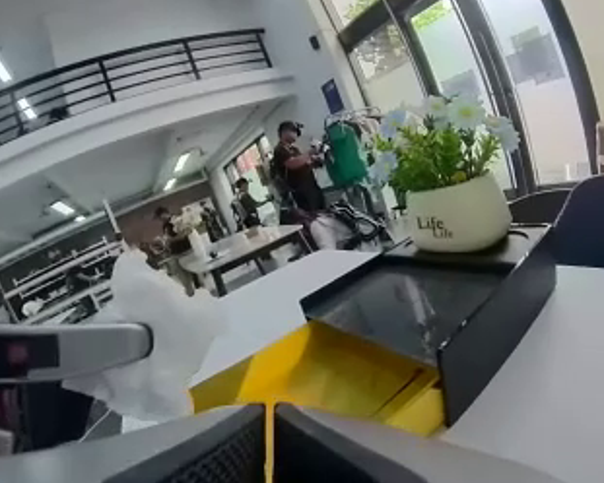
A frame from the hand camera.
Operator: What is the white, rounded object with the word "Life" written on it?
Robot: A flower pot.
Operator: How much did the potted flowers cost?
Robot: Can't tell from the photo.
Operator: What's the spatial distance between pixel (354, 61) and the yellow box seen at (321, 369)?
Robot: around 4.40 meters
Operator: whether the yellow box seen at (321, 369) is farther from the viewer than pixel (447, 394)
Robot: yes
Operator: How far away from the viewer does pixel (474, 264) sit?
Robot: around 0.29 meters
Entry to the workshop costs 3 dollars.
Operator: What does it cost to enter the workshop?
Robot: 3 dollars.
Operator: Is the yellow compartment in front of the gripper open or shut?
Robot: It's open.
